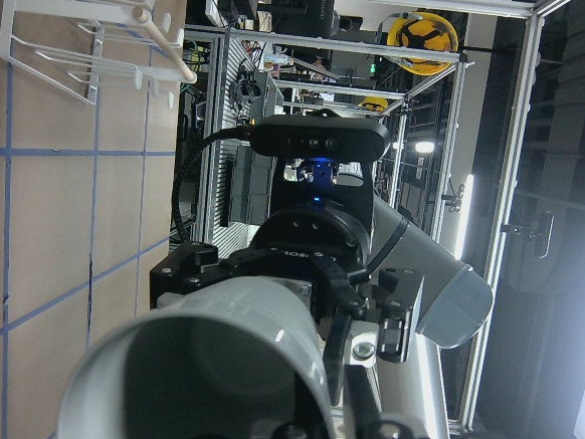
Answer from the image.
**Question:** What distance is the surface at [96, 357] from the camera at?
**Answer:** The z-distance from the camera to the surface at [96, 357] is 14.3 centimeters.

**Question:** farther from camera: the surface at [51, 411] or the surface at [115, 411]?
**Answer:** Of the surface at [51, 411] and the surface at [115, 411], the camera is farther from the surface at [51, 411].

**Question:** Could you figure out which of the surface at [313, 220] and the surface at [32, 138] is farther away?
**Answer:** As for the surface at [313, 220] and the surface at [32, 138], the farther away is the surface at [32, 138].

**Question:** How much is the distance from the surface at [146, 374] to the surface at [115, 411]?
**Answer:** distance from the surface at [146, 374] to the surface at [115, 411] is roughly 1.9 centimeters

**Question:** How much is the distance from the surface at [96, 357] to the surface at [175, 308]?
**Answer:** A string stretched from the surface at [96, 357] to the surface at [175, 308] would measure 3.0 centimeters.

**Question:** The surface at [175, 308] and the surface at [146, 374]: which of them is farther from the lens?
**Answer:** Between the surface at [175, 308] and the surface at [146, 374], the greater distance from the camera belongs to the surface at [146, 374].

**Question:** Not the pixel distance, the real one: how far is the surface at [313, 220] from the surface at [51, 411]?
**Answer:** The distance of the surface at [313, 220] from the surface at [51, 411] is about 73.1 centimeters.

